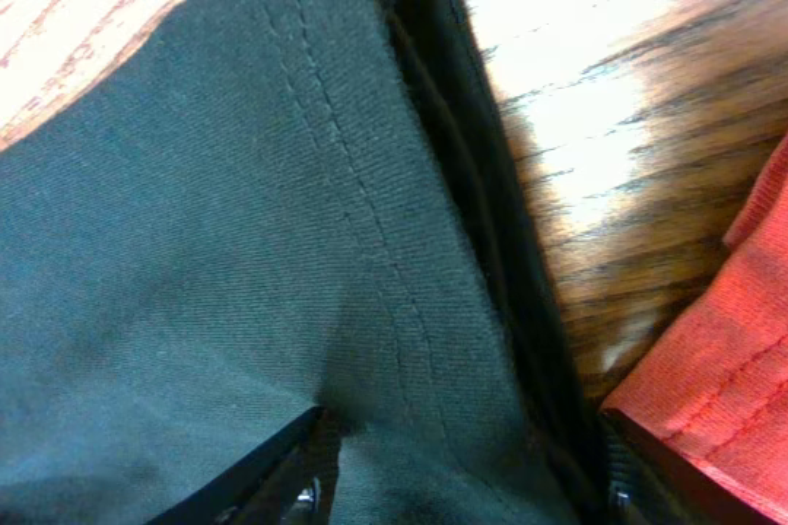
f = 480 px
### Tell me whether the garment seen at [779, 387] is above or below the gripper axis in the wrist view, and how far.
Up by 0.02 meters.

### Whether the garment seen at [779, 387] is to the gripper's right. True or false?
True.

### What's the distance from my viewpoint to the garment seen at [779, 387]?
0.07 meters.

